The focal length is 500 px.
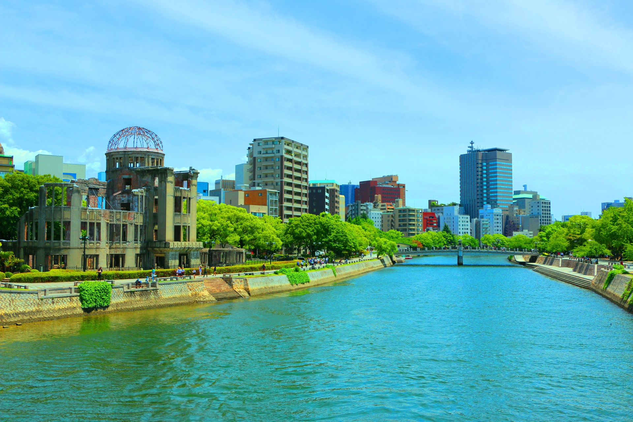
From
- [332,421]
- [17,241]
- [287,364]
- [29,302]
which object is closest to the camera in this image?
[332,421]

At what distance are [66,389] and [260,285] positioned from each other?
4110 centimetres

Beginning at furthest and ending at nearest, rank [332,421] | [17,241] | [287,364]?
[17,241] > [287,364] > [332,421]

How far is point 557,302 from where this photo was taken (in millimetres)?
63688

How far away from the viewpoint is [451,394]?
2805cm

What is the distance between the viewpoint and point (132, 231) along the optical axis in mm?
69438

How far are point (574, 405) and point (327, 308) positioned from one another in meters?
33.7

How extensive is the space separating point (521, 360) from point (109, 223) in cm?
5307

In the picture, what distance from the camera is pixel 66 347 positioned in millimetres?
36469

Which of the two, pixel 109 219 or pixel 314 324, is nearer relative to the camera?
pixel 314 324

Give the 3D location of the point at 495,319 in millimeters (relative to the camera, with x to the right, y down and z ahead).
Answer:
(18175, 11019, 51188)

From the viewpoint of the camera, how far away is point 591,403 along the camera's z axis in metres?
26.8

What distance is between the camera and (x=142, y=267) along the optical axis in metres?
70.8

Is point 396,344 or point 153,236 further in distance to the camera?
point 153,236

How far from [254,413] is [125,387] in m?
8.40

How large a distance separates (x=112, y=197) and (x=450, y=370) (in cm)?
6348

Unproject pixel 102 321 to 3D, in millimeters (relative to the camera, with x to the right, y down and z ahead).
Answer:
(-19585, 10117, 46156)

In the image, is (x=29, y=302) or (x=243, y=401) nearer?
(x=243, y=401)

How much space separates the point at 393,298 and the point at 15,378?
47431 mm

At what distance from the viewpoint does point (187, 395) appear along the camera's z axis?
90.6ft

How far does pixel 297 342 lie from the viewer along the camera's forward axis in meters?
40.0

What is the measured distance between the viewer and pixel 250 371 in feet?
105

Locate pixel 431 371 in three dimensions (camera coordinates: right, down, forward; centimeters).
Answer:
(734, 1025, 3225)
